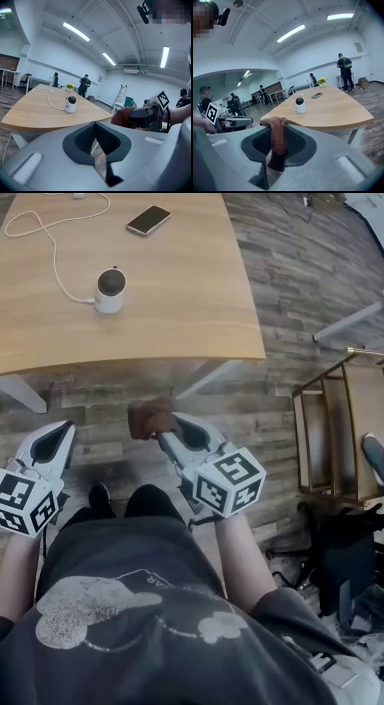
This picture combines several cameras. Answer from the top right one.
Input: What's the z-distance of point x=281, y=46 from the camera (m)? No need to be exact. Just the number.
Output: 2.6
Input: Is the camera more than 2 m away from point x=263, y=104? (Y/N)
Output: Y.
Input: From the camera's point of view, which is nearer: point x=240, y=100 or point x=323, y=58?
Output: point x=323, y=58
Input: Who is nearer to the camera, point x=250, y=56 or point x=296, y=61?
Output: point x=250, y=56
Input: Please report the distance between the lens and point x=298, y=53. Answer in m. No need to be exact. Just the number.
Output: 2.9
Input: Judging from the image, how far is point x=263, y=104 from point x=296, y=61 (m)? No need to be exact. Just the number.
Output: 4.1
